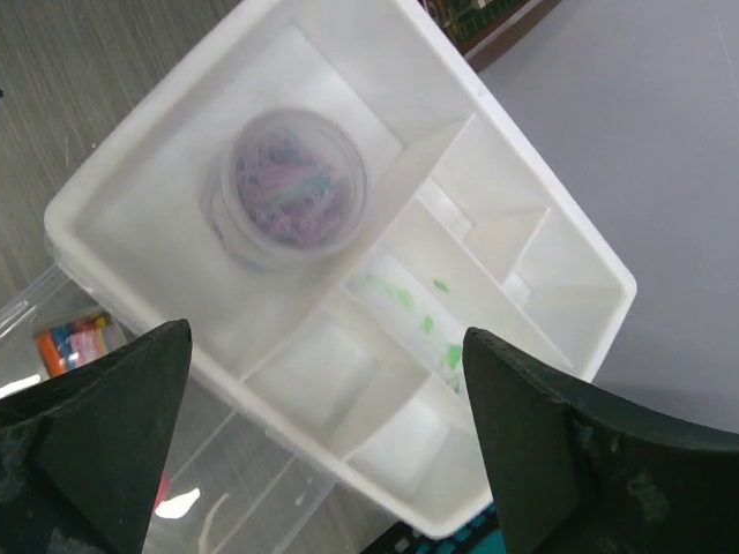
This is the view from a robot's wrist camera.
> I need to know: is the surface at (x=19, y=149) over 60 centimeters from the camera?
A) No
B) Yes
A
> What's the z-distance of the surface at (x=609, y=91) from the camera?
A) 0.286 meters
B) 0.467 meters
B
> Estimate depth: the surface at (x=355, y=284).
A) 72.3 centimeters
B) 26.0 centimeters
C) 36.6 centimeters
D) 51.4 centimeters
B
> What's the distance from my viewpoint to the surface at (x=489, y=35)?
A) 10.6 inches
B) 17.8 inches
B
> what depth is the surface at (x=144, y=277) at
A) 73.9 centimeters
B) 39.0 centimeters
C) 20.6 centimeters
C
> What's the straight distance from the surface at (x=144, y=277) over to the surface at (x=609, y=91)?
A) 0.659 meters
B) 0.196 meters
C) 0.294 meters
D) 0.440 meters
D
